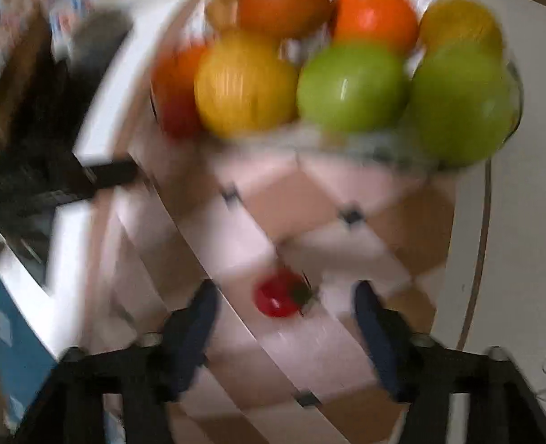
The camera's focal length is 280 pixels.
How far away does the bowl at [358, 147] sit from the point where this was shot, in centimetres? 14.9 cm
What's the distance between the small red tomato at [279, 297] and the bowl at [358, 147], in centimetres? 9.5 cm
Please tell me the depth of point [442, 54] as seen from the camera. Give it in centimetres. 9.1 cm
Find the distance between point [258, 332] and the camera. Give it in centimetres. 17.2 cm
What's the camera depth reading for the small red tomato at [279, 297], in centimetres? 15.1 cm
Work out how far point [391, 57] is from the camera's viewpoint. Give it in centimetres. 11.1 cm
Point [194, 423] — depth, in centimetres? 17.7 cm
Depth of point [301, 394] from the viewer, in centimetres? 15.5 cm
